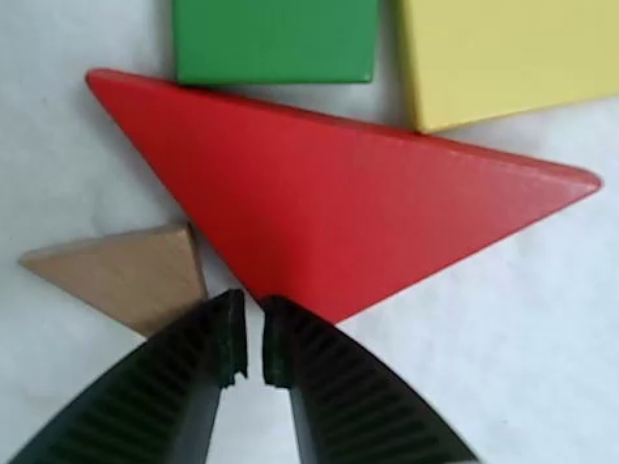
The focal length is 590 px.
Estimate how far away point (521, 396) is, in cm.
13.4
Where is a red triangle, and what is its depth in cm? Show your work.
Location: (336, 198)
Edge pixels: (307, 306), (346, 119)
Size in the image = sqrt((346 - 307)^2 + (306 - 119)^2) = 191 px
Real size: about 3.7 cm
Distance from the camera = focal length * real size / size in the image = 590 * 3.7 / 191 = 11.4 cm
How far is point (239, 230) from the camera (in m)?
0.111
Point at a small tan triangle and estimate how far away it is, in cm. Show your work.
Location: (128, 273)
Edge pixels: (105, 236), (120, 323)
Size in the image = sqrt((120 - 105)^2 + (323 - 236)^2) = 88 px
Real size: about 1.9 cm
Distance from the camera = focal length * real size / size in the image = 590 * 1.9 / 88 = 12.7 cm
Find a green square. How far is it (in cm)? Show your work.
Location: (277, 1)
Edge pixels: (171, 4), (379, 4)
Size in the image = 379 - 171 = 208 px
Real size: about 3.3 cm
Distance from the camera = focal length * real size / size in the image = 590 * 3.3 / 208 = 9.4 cm
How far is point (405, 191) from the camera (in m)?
0.105
